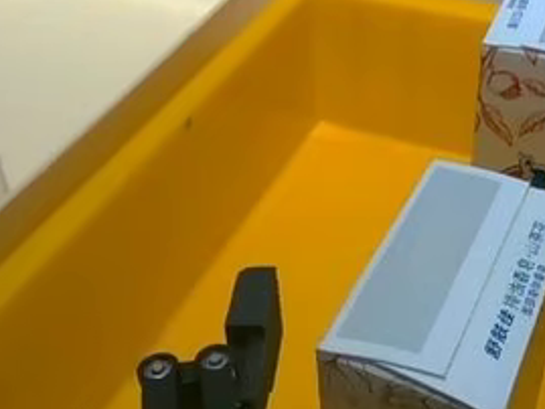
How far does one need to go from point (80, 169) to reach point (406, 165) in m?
0.148

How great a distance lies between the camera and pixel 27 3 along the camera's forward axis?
0.483m

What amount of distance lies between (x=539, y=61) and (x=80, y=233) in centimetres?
13.4

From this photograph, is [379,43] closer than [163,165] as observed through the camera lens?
No

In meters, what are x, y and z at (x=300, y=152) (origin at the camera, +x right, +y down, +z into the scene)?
(0.013, -0.022, 0.345)

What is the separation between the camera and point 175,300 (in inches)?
11.08

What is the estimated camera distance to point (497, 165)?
9.59 inches

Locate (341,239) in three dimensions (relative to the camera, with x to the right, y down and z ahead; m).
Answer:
(0.027, 0.013, 0.308)

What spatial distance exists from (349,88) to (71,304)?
0.160 m

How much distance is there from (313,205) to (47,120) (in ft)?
0.477

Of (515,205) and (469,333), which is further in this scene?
(515,205)

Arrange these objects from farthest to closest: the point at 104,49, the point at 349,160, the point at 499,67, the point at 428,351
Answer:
the point at 104,49 → the point at 349,160 → the point at 499,67 → the point at 428,351

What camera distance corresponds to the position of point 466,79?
311 mm

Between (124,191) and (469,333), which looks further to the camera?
(124,191)

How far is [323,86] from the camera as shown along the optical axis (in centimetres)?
34.4

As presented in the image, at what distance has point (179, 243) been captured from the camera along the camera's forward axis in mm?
274

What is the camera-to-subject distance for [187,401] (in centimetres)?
15.5

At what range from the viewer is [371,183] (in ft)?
1.083

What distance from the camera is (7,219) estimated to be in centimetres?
21.9

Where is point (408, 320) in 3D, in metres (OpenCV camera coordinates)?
(0.025, 0.021, 0.146)

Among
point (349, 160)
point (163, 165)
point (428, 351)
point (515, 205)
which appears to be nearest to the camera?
point (428, 351)

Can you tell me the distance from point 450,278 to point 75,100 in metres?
0.290

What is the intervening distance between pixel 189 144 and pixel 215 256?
0.054 m
